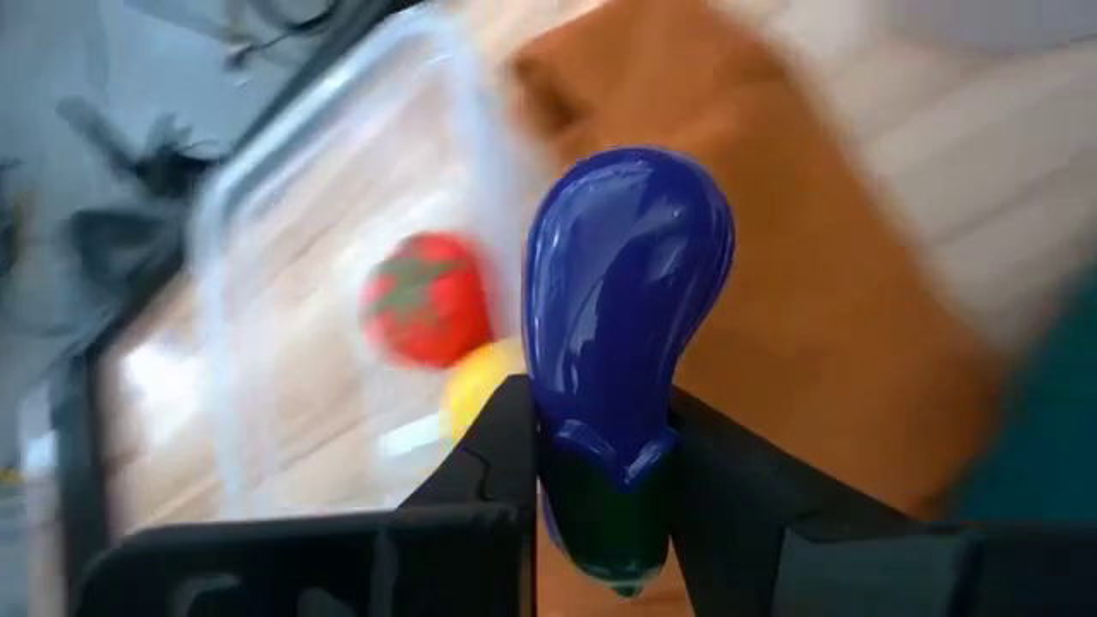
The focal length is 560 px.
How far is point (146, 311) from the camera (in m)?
0.444
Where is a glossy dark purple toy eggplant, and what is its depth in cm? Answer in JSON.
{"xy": [629, 249], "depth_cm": 9.1}
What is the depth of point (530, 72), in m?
0.198
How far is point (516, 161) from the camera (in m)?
0.244
